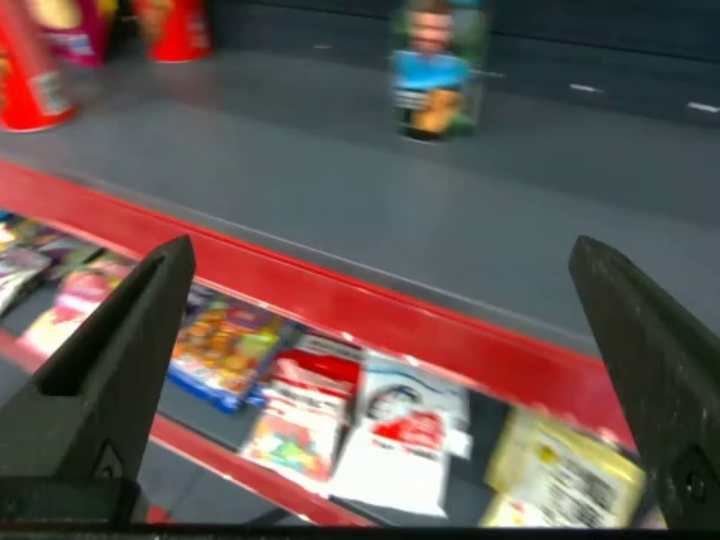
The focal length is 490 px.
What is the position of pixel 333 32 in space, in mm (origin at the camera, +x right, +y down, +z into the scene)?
(-28, -255, 531)

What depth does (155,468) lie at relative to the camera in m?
1.058

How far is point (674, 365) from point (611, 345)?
0.023 m

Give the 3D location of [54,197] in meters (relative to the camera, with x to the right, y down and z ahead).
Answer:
(-0.243, -0.058, 0.387)

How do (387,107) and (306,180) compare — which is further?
(387,107)

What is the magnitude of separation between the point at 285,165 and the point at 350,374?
37.9 cm

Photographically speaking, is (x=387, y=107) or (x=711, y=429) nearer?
(x=711, y=429)

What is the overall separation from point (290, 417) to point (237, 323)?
187 millimetres

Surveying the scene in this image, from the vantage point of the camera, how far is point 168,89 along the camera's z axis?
50.2 cm

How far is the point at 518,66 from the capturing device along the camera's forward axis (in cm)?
47.6

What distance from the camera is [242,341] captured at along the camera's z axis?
2.456ft

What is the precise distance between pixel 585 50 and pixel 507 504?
0.496 meters

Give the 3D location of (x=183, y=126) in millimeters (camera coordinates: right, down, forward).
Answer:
(-158, -129, 441)

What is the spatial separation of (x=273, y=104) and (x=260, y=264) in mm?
219

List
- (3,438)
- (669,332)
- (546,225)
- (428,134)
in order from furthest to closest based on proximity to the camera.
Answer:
1. (428,134)
2. (546,225)
3. (669,332)
4. (3,438)

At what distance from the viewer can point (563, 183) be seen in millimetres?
378

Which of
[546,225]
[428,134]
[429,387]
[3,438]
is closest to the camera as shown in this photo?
[3,438]

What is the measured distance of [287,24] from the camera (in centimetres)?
54.9

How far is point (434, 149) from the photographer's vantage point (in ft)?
1.352

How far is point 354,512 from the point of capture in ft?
2.001

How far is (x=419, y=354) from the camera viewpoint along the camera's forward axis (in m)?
0.297

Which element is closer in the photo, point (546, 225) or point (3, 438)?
point (3, 438)

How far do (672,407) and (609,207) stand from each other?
304 millimetres
